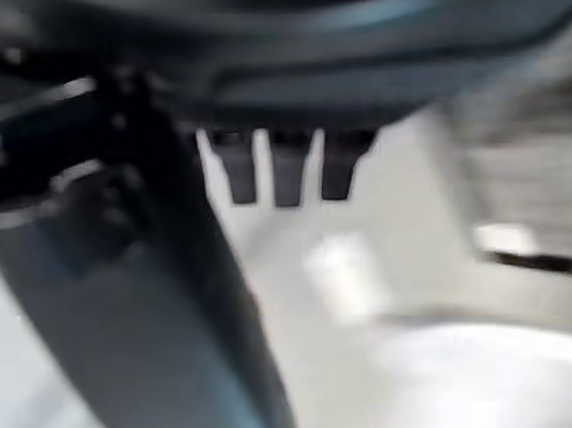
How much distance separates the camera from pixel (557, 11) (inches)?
2.5 inches
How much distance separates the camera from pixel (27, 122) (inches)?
2.4 inches
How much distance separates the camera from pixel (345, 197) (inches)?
5.4 inches
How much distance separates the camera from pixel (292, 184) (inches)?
4.9 inches
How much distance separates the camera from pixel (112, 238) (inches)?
2.7 inches
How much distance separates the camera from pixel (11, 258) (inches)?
2.6 inches
